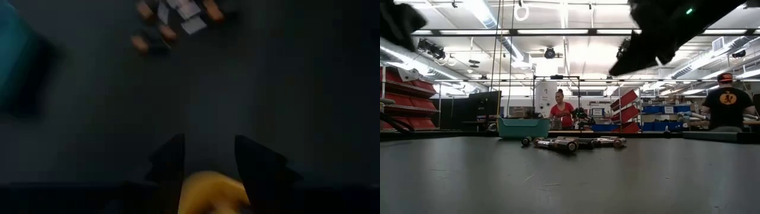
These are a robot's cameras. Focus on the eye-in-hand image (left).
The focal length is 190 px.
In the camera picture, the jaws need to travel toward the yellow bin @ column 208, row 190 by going down.
